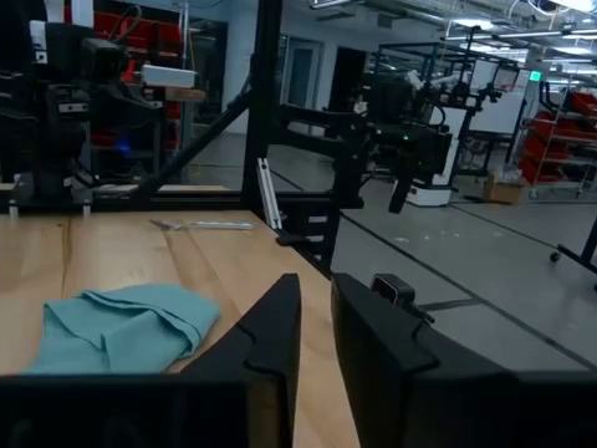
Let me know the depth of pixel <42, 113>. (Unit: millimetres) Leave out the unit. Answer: 604
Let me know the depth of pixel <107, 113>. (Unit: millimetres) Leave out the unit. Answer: 544
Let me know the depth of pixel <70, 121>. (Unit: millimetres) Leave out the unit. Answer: 530
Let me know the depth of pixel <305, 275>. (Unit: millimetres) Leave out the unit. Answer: 590
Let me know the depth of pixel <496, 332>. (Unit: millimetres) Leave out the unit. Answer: 2144
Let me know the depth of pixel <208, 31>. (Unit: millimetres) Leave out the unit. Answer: 4686
